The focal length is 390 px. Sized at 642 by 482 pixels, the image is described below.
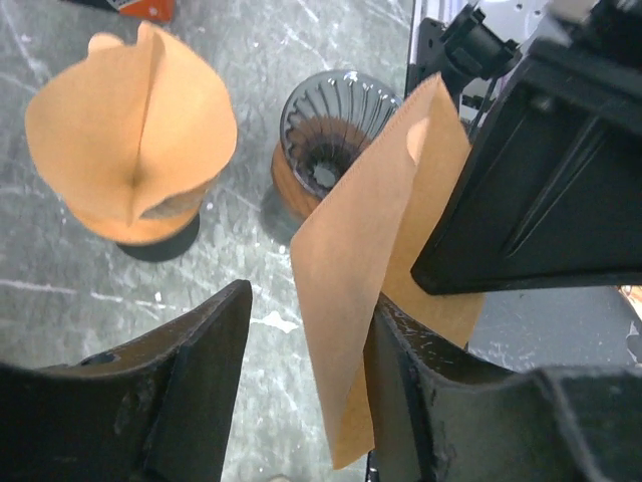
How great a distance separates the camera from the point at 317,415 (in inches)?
17.01

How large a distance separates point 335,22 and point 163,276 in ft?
1.342

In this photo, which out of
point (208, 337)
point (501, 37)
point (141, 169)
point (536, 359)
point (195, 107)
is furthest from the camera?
point (536, 359)

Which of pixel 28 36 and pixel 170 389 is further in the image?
pixel 28 36

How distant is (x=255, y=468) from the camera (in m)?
0.403

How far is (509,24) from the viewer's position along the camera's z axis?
40.7 cm

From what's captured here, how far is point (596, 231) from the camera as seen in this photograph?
4.03 inches

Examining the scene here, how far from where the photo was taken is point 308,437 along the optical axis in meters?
0.424

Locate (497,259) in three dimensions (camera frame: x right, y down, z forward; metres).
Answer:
(0.056, 0.005, 0.123)

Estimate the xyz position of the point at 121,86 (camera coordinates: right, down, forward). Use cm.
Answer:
(-11.4, -9.0, 22.3)

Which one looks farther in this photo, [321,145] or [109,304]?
[109,304]

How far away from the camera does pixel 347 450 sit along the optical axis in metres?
0.147

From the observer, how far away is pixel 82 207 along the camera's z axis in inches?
7.53

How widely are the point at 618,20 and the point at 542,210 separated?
4.7cm

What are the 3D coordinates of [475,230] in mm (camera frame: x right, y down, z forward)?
(50, -4, 127)

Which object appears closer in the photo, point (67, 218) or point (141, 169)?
point (141, 169)

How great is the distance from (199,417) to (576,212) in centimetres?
10.9

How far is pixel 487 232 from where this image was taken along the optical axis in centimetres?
12.4

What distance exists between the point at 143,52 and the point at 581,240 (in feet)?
0.764

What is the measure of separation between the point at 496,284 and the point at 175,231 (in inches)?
9.23

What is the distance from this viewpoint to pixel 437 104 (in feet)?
0.428

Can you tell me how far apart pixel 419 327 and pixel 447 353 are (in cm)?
1.9

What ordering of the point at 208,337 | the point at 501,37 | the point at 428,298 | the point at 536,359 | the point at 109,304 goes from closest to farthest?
the point at 208,337, the point at 428,298, the point at 109,304, the point at 501,37, the point at 536,359
